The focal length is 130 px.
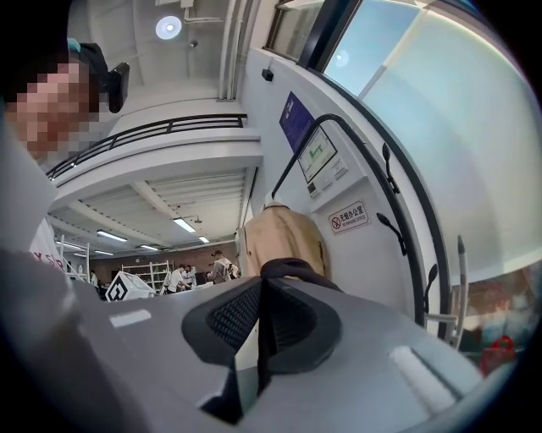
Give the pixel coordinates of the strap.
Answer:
[286, 267]

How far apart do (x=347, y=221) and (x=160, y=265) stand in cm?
765.2

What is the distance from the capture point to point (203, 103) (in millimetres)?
2283

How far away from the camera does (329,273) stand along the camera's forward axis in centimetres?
74.8

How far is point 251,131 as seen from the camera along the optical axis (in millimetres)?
1660

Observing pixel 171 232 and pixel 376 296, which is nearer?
pixel 376 296

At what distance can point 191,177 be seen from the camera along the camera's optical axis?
201.9 centimetres

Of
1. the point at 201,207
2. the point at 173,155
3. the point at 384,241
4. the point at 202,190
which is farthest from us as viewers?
the point at 201,207

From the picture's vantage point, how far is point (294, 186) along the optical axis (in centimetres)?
102.0

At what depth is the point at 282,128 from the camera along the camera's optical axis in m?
0.989

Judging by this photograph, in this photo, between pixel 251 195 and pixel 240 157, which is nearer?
pixel 240 157

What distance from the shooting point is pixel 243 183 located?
264.0 cm

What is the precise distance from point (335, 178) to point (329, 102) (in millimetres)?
409

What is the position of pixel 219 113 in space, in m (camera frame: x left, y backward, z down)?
(1.036, -2.247, -2.164)

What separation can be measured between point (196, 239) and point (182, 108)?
5241mm

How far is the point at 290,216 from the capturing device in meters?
0.858

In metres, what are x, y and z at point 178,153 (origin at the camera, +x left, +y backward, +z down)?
(1.144, -1.349, -0.773)

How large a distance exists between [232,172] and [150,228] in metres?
3.677
